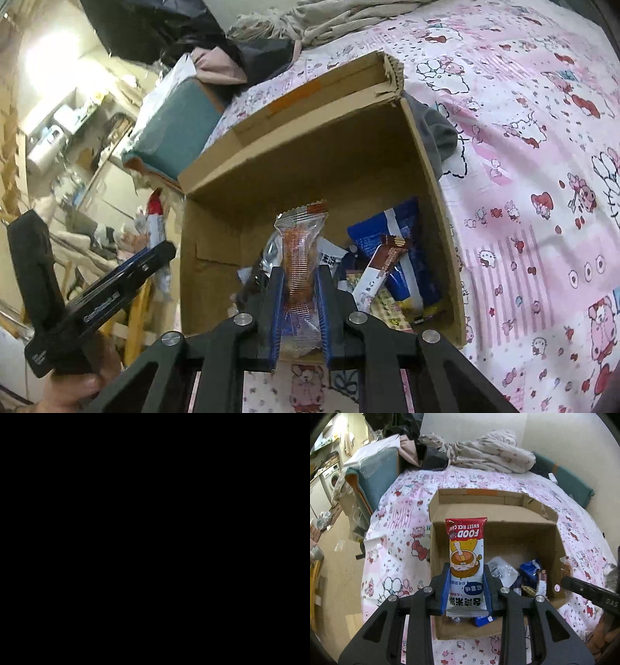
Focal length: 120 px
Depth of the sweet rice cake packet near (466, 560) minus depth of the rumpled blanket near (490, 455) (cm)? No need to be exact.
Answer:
Around -65 cm.
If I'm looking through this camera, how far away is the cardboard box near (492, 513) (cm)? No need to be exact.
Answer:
Around 24 cm.
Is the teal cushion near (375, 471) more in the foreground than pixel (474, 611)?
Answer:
Nope.
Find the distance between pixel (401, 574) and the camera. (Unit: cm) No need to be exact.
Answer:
Around 26 cm.
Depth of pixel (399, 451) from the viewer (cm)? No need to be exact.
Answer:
Around 52 cm.
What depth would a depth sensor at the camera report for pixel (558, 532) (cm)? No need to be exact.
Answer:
Around 22 cm.
